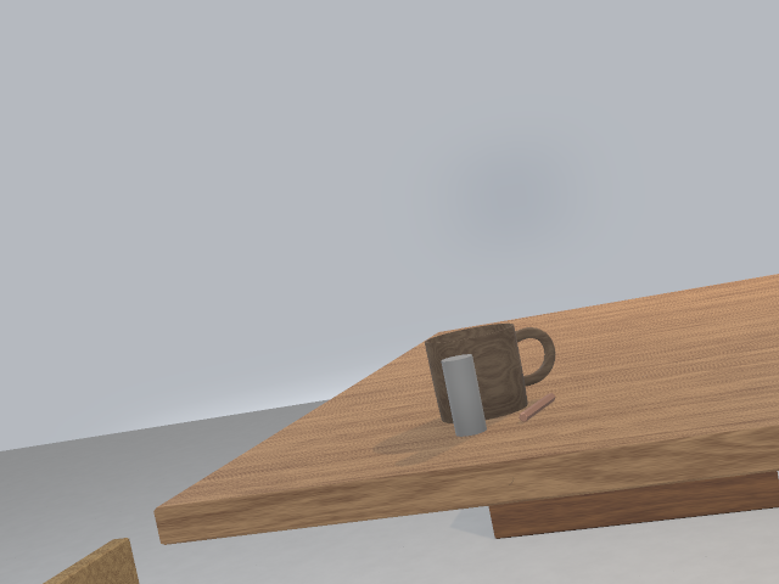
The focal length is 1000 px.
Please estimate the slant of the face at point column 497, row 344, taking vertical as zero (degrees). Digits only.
0

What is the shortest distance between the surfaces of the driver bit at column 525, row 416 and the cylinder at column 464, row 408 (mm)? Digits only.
27

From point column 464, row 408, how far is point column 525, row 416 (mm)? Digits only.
52

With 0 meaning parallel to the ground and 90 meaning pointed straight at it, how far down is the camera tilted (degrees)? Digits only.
3

